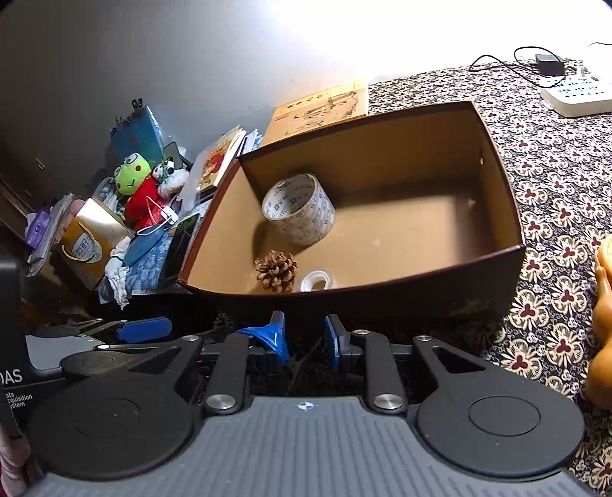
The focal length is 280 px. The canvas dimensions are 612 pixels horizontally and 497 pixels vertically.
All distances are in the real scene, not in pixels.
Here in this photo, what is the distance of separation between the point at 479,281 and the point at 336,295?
9.7cm

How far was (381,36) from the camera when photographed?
1.556ft

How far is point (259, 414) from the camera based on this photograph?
53mm

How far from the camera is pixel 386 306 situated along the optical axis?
0.200 m

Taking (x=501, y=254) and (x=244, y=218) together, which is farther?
(x=244, y=218)

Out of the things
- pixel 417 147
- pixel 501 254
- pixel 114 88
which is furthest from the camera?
pixel 114 88

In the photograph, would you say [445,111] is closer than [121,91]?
Yes

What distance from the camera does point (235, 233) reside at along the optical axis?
0.364 metres

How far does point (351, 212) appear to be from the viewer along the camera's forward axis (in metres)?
0.367

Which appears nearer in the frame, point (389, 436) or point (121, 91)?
point (389, 436)

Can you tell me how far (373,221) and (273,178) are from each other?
0.153m

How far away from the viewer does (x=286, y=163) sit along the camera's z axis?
369mm

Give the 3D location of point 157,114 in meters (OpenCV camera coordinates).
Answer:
(-0.462, -0.420, 0.718)

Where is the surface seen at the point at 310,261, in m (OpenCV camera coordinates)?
(0.003, 0.014, 0.351)

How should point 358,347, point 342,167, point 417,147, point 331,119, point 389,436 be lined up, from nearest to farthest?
point 389,436
point 358,347
point 417,147
point 342,167
point 331,119

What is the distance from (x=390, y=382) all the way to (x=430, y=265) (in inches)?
9.29

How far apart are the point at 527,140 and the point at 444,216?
0.195m

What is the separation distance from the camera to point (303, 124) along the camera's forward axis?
565 mm

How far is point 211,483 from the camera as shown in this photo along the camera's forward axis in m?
0.033

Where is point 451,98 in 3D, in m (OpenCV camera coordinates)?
(0.265, -0.279, 0.422)

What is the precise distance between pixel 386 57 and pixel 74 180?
4.708 ft

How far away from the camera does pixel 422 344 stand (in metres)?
0.086

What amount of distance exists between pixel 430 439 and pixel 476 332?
0.217m
